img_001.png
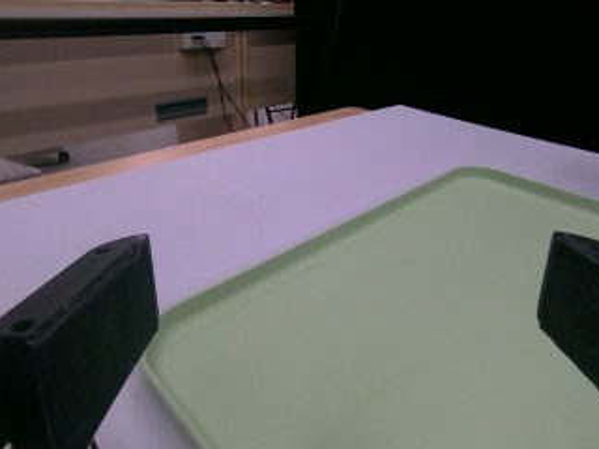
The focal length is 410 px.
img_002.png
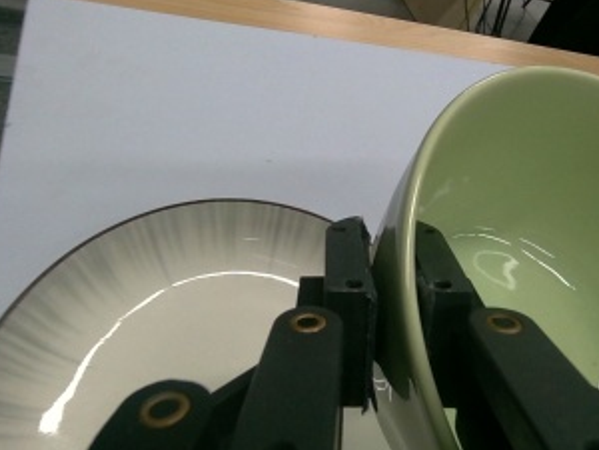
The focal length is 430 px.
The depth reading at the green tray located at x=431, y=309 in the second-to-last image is twenty-four centimetres.
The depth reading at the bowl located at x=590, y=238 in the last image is sixteen centimetres.
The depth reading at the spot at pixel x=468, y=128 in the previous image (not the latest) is fifty-nine centimetres.
